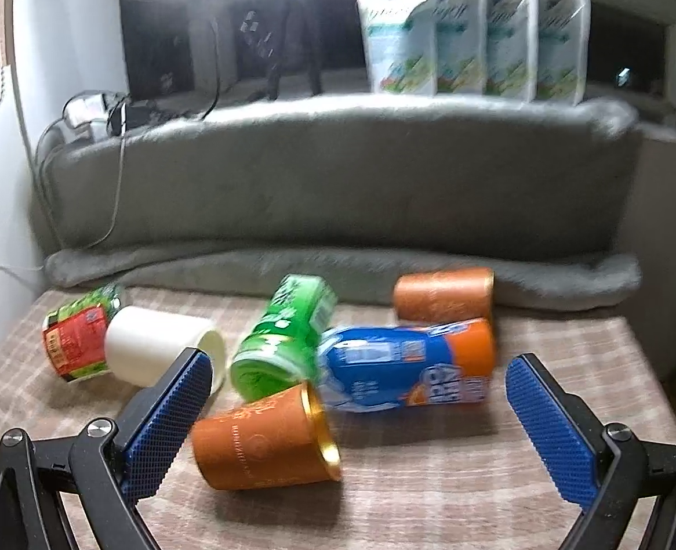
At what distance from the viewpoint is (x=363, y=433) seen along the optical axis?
9.74 inches

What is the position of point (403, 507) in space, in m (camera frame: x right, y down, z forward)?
(0.040, 0.150, 0.192)

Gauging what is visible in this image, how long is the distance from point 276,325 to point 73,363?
20.7 cm

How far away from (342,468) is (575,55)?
1.650 ft

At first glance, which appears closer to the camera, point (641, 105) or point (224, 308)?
point (224, 308)

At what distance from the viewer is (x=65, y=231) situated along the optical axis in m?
0.471

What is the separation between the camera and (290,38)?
359 millimetres

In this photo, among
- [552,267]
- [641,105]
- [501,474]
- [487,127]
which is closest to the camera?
[501,474]

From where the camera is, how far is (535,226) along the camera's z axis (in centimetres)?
33.2

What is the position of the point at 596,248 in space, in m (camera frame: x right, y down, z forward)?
(0.292, -0.026, 0.329)

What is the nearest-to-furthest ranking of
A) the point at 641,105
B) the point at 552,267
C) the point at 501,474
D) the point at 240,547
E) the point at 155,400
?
the point at 155,400 → the point at 240,547 → the point at 501,474 → the point at 552,267 → the point at 641,105

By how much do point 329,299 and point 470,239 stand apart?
161 mm

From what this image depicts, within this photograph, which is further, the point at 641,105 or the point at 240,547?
the point at 641,105

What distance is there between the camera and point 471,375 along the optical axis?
22.3cm

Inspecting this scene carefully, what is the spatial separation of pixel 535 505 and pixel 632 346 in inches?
7.61

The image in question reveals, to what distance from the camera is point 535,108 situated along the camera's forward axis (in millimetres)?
279

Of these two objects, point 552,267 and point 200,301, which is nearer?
point 552,267

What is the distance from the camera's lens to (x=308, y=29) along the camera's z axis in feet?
1.163

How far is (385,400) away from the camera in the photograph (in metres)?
0.234

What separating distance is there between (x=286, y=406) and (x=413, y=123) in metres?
0.261

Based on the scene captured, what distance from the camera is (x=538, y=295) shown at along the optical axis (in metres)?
0.308

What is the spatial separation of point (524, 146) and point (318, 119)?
7.92 inches

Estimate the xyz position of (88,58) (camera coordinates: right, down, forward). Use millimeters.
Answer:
(-513, -423, 490)
